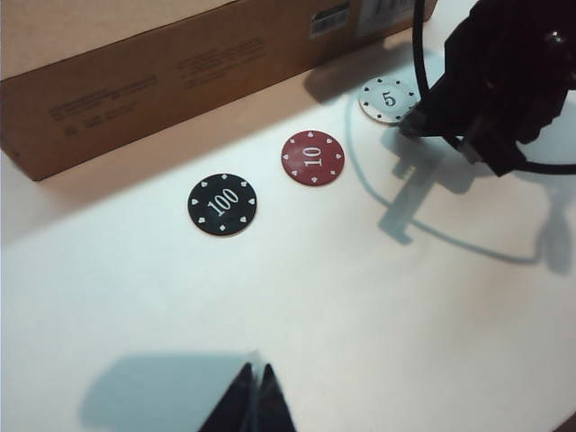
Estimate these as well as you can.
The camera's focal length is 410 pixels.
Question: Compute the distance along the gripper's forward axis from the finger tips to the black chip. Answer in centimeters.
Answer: Approx. 13.9 cm

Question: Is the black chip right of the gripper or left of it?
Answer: Left

